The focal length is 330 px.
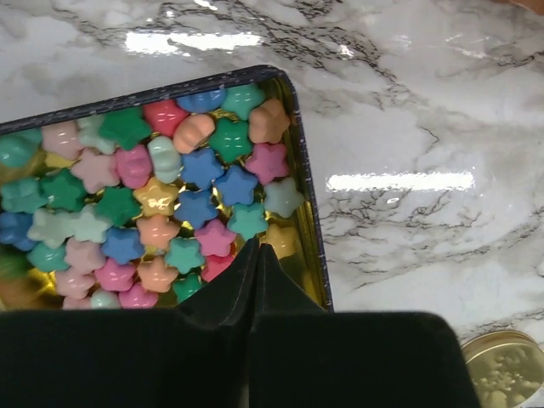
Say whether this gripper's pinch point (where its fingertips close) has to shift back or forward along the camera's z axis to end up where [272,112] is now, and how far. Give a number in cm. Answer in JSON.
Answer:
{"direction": "forward", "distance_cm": 1.9}

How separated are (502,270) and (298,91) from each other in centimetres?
20.1

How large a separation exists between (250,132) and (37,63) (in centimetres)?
11.5

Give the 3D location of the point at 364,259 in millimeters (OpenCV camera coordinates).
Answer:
(63, 36, 232)

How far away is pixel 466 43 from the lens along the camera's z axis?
183 millimetres

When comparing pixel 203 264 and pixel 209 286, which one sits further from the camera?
pixel 203 264

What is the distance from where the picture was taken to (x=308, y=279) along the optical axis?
21.5 centimetres

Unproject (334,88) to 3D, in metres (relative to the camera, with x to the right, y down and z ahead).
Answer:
(0.034, -0.067, 0.186)

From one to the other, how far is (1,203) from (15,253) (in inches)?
1.27

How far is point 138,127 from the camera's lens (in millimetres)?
159

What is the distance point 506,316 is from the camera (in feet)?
0.863

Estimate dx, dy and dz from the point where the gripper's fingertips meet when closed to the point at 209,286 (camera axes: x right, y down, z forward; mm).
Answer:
(-12, 3, -56)

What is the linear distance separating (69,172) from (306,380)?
18.8 centimetres

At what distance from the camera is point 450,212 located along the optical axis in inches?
8.76

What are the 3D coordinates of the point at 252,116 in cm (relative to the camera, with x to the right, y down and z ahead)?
(-1.1, -4.7, 16.9)

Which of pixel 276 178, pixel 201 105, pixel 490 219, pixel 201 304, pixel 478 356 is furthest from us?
pixel 478 356

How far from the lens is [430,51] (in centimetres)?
18.3

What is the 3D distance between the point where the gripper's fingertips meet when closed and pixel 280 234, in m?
0.052

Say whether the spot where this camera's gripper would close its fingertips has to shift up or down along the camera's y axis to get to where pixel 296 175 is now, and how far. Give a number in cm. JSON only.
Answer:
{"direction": "up", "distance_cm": 3.7}

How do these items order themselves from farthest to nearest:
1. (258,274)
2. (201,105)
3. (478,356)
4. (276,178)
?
(478,356) → (276,178) → (201,105) → (258,274)

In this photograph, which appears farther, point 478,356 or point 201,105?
point 478,356

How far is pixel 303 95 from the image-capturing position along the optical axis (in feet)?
0.612

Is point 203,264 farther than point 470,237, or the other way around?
point 470,237

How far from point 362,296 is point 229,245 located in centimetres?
11.1

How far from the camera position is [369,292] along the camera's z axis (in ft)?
0.796

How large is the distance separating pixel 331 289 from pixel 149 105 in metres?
0.168

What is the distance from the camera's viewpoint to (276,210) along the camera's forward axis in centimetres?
19.3
